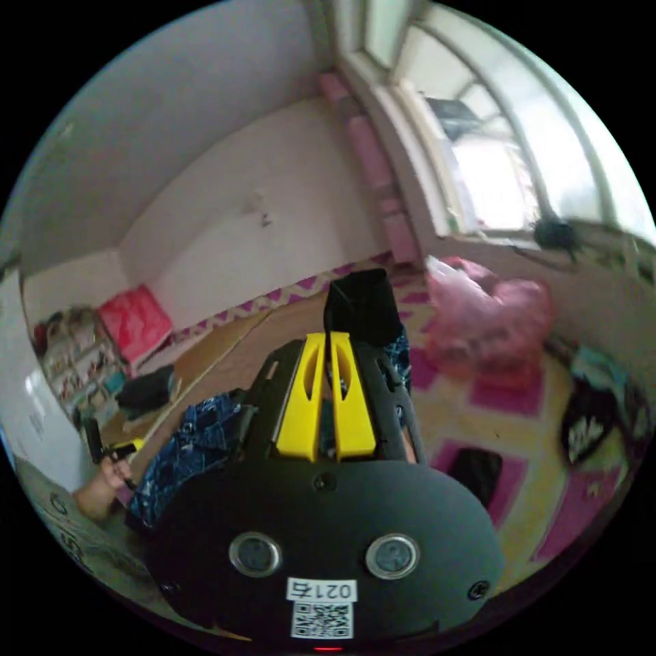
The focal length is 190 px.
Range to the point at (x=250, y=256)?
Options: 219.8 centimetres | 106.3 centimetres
219.8 centimetres
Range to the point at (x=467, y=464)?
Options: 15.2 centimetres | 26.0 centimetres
26.0 centimetres
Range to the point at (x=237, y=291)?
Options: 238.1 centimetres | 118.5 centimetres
238.1 centimetres
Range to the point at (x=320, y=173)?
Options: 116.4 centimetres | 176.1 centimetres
176.1 centimetres
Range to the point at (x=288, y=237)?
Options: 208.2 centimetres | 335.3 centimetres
208.2 centimetres
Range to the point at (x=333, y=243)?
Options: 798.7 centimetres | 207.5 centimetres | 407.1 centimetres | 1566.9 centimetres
207.5 centimetres
